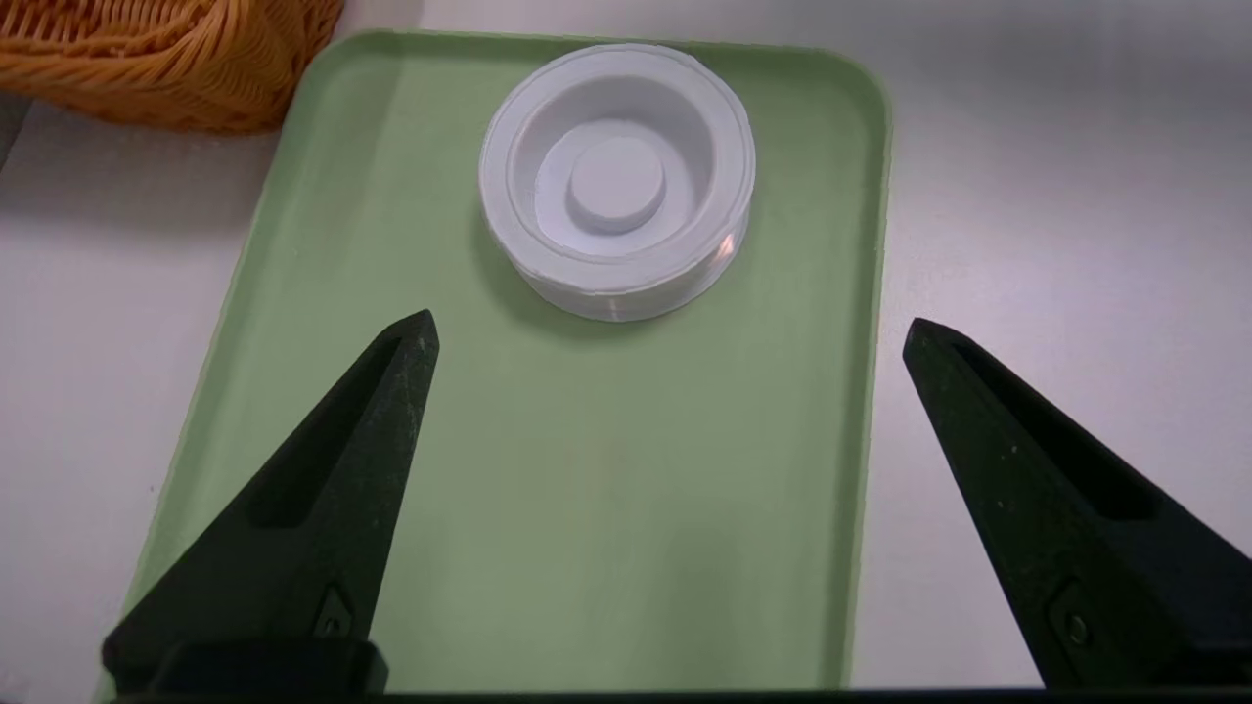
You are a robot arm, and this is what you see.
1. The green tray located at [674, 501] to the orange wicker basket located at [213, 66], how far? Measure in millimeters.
It's about 235 mm.
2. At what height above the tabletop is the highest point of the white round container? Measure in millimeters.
Its top is 37 mm up.
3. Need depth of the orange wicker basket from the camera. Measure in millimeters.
About 230 mm.
